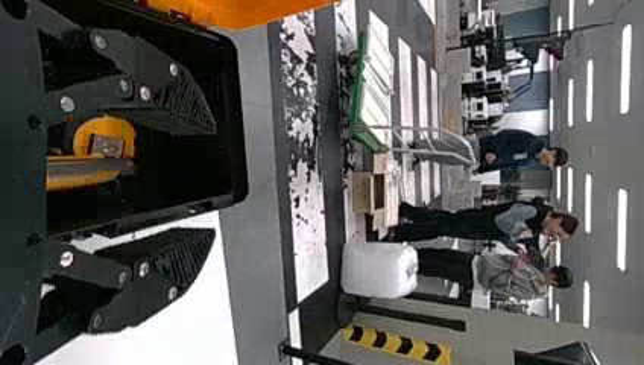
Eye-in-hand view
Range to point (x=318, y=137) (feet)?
7.5 ft
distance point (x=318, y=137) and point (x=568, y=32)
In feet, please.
17.2 ft
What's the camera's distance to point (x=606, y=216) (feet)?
18.8 ft
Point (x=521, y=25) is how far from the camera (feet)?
35.9 ft
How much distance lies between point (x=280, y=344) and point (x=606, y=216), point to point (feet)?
21.3 ft
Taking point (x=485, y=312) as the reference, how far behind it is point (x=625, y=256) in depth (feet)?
7.7 ft
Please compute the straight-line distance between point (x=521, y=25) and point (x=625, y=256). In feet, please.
29.6 ft
